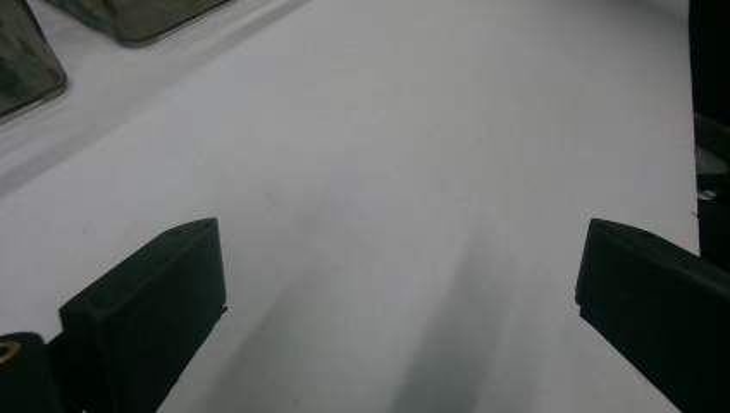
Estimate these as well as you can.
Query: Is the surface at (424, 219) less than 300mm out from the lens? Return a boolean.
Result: True
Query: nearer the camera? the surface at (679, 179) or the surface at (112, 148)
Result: It looks like the surface at (112, 148) is nearer.
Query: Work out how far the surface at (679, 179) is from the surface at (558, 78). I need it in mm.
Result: 87mm
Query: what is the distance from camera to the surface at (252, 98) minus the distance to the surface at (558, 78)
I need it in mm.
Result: Looks like -56mm.
